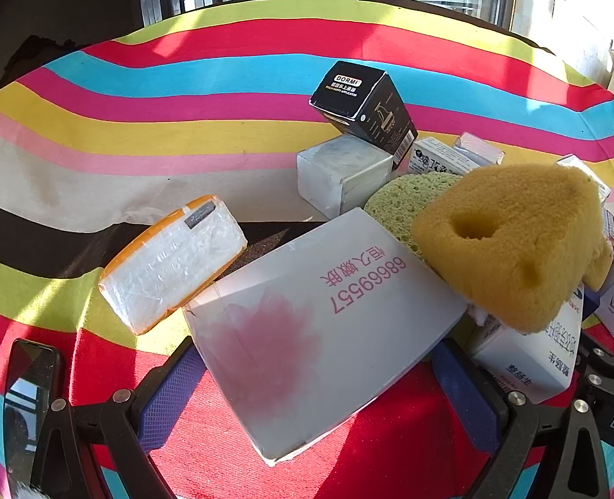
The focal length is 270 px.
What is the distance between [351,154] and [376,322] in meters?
0.11

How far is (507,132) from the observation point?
24.1 centimetres

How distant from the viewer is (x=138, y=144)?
0.713ft

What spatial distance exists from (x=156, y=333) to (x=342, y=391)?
0.309ft

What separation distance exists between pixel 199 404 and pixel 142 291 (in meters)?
0.06

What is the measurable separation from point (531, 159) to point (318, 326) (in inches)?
12.59

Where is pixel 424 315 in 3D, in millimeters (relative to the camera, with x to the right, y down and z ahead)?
(42, 24, 87)

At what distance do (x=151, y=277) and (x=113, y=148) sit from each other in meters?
0.23

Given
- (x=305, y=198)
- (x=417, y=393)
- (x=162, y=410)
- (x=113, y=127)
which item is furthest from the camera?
(x=113, y=127)

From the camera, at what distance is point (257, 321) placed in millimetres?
89

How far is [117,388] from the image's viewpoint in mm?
97

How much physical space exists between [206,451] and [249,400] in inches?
1.74

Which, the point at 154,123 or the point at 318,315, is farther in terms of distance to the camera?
the point at 154,123

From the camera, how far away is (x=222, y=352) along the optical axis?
0.274 feet

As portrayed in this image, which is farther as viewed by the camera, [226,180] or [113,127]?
[113,127]

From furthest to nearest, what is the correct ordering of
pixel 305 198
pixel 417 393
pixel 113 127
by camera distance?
pixel 113 127, pixel 305 198, pixel 417 393

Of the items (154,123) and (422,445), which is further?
(154,123)

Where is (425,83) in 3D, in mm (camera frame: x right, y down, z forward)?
(146, -211, 268)

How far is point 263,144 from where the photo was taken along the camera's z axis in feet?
0.74

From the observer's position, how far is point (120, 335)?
0.11 meters

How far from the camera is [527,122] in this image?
0.793 feet

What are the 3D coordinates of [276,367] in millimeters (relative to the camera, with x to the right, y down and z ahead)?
(-10, 38, 80)

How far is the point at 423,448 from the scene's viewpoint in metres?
0.08
